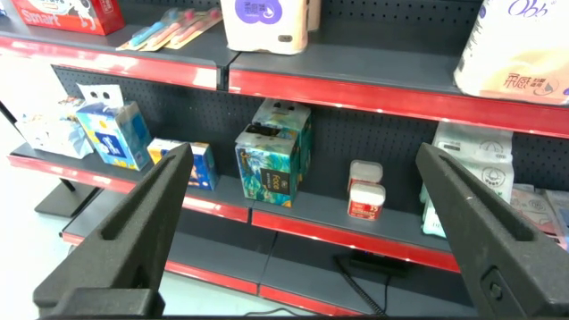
Which one is less deep in the scene, the point at (59, 197) or the point at (277, 135)?
A. the point at (59, 197)
B. the point at (277, 135)
B
Tell me if the point at (252, 228) is beyond 600 mm from the camera.
A. No
B. Yes
B
the camera and the point at (238, 53) more than 200 mm apart?
A. Yes
B. No
A
From the point at (473, 45), how far is the point at (277, 135)?
A. 874 mm
B. 411 mm
C. 193 mm
B
Is the point at (184, 257) more than 600 mm from where the picture was taken?
A. Yes
B. No
A
Tell me the distance between the point at (184, 257) and the point at (59, 197).
A. 5821 mm
B. 2981 mm
C. 782 mm
D. 1526 mm
C
Range to the point at (174, 285)?
A. 1039 mm
B. 501 mm
C. 116 mm
D. 241 mm
A
